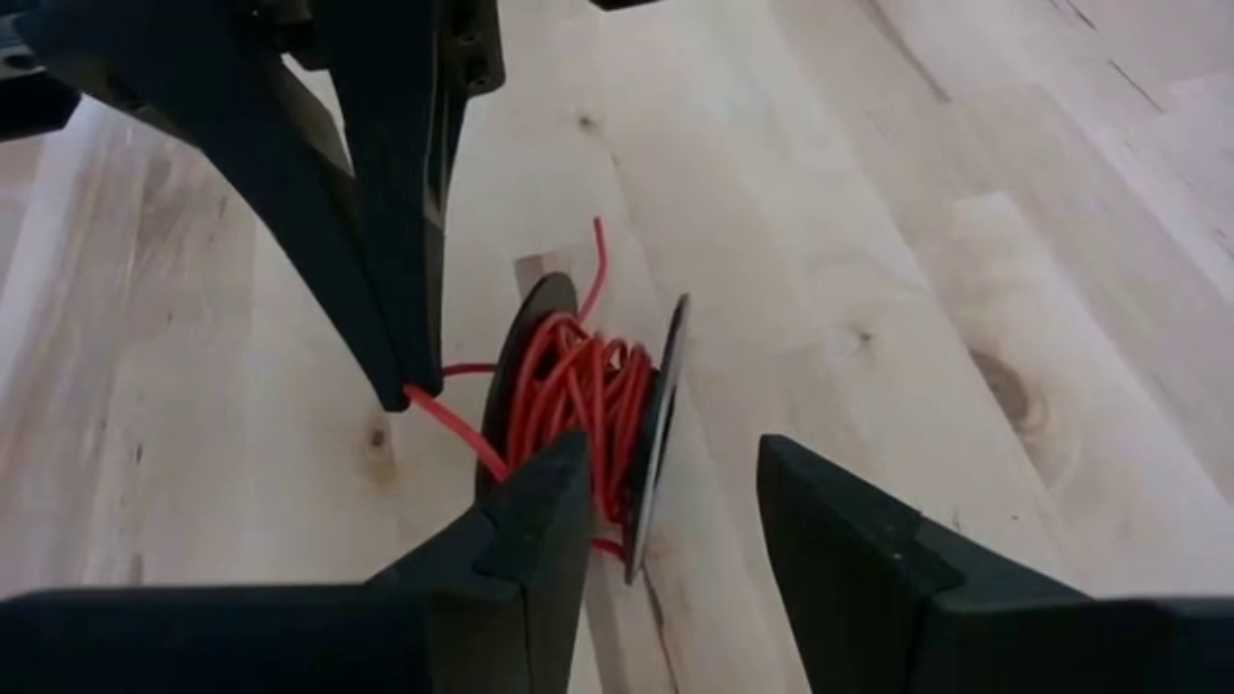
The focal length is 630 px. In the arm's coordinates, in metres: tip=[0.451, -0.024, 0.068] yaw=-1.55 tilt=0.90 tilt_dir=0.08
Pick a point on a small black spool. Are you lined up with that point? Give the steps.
Small black spool: at (648, 453)
Where the gripper would land if it went straight down: (678, 552)
Offset right in the image ≈ -0.006 m
Offset up in the image ≈ 0.014 m
Image right, in the arm's axes = (cos(yaw), sin(yaw)) = (cos(-1.55), sin(-1.55)) = (0.021, -1.000)
Image up, in the arm's axes = (-sin(yaw), cos(yaw)) = (1.000, 0.021)
Move = offset right × image right + offset up × image up = -0.006 × (0.021, -1.000) + 0.014 × (1.000, 0.021) = (0.014, 0.006) m
Target = tip + move = (0.451, -0.024) + (0.014, 0.006) = (0.465, -0.018) m
Length of the move = √(0.014² + 0.006²) = 0.015 m
Lined up (within 0.02 m)? 0.015 < 0.02, so yes
